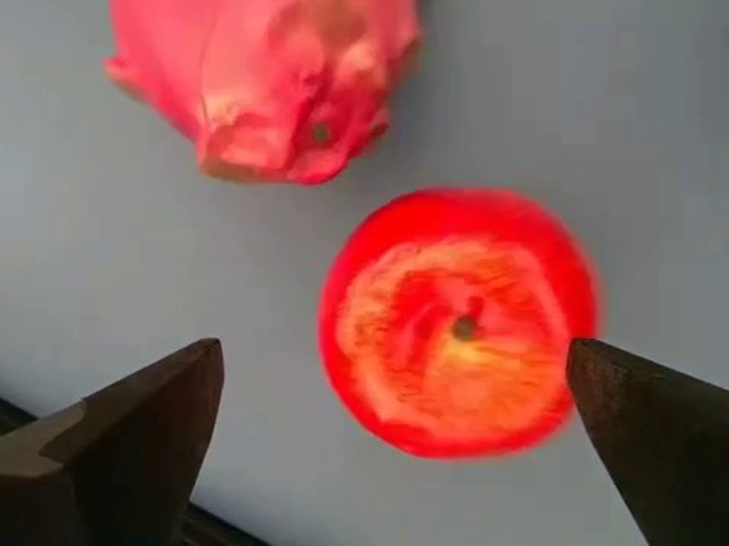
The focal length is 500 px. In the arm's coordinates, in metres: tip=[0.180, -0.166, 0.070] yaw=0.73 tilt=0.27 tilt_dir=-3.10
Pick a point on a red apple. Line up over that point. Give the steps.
Red apple: pixel (455, 321)
Going straight down, the gripper lands at: (399, 338)
Gap right in the image: about 0.014 m
Gap up in the image: about 0.005 m
Image right, in the arm's axes = (cos(yaw), sin(yaw)) = (cos(0.73), sin(0.73)) = (0.745, 0.667)
Image up, in the arm's axes = (-sin(yaw), cos(yaw)) = (-0.667, 0.745)
Move = gap right * image right + gap up * image up = 0.014 * (0.745, 0.667) + 0.005 * (-0.667, 0.745) = (0.007, 0.013) m
New position = tip + move = (0.180, -0.166) + (0.007, 0.013) = (0.187, -0.153) m
Length of the move = sqrt(0.007^2 + 0.013^2) = 0.015 m
Lined up to begin with (within 0.02 m)? 0.015 < 0.02, so yes
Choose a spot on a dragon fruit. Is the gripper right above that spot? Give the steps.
Dragon fruit: pixel (264, 73)
Going straight down, the gripper lands at: (399, 338)
Gap right in the image: about -0.030 m
Gap up in the image: about 0.063 m
Image right, in the arm's axes = (cos(yaw), sin(yaw)) = (cos(0.73), sin(0.73)) = (0.745, 0.667)
Image up, in the arm's axes = (-sin(yaw), cos(yaw)) = (-0.667, 0.745)
Move = gap right * image right + gap up * image up = -0.030 * (0.745, 0.667) + 0.063 * (-0.667, 0.745) = (-0.064, 0.027) m
New position = tip + move = (0.180, -0.166) + (-0.064, 0.027) = (0.116, -0.139) m
Length of the move = sqrt((-0.064)^2 + 0.027^2) = 0.069 m
Lined up (within 0.02 m)? 0.069 >= 0.02, so no
